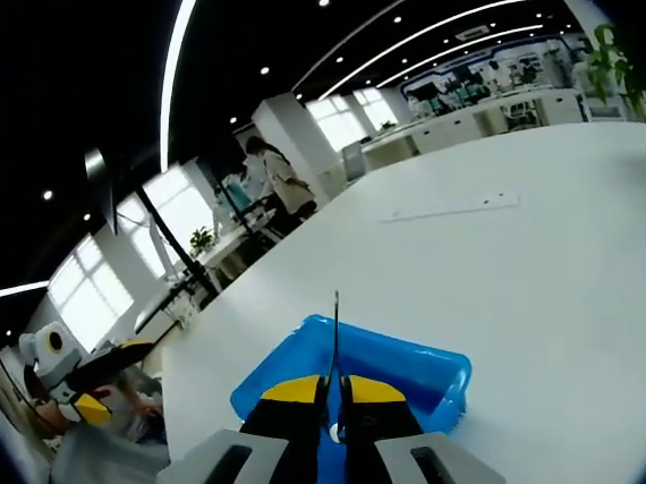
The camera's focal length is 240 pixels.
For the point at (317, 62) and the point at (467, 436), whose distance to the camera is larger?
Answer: point at (317, 62)
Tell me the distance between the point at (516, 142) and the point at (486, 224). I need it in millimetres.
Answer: 470
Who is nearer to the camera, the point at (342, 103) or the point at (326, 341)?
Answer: point at (326, 341)
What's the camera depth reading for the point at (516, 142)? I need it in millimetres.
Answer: 481
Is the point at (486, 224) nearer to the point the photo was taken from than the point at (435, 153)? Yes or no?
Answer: Yes
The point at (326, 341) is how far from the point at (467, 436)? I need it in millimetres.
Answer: 161
